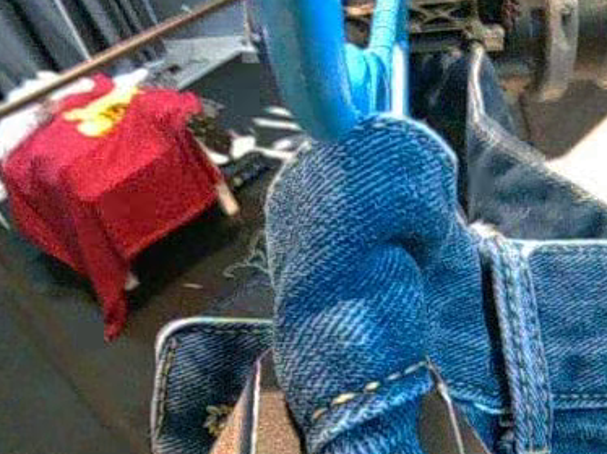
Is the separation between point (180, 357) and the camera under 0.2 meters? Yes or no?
yes
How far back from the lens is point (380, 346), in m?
0.08 meters
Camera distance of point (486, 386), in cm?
12 centimeters
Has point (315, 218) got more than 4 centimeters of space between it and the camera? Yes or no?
yes
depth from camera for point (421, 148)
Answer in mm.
84 millimeters
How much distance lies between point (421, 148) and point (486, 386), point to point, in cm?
5 centimeters
